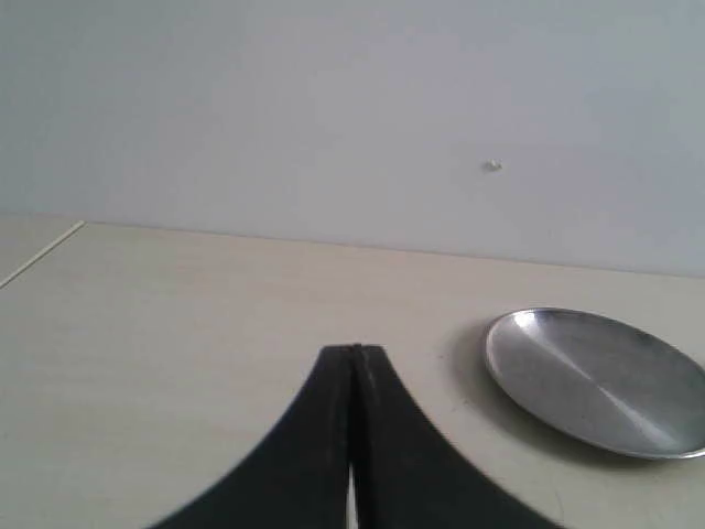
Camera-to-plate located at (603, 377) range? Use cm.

48.8 cm

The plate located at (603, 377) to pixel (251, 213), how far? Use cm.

44.7 cm

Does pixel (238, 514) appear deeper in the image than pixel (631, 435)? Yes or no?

no

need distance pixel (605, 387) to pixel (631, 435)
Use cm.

5.8 cm

